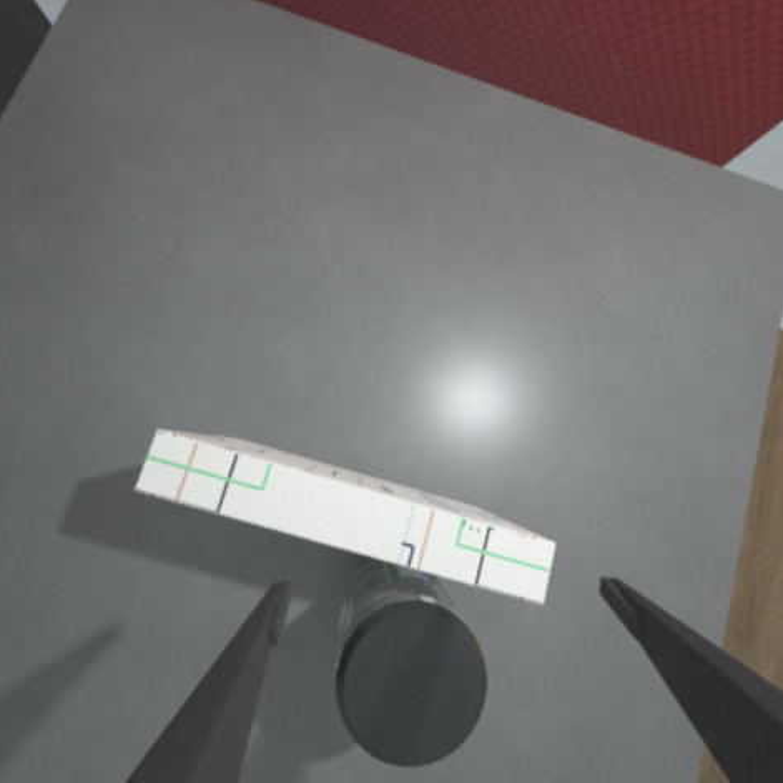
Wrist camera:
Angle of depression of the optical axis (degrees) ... 81
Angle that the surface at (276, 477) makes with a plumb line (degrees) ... 90
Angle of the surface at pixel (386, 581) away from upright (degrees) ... 0
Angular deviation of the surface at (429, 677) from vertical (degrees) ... 90
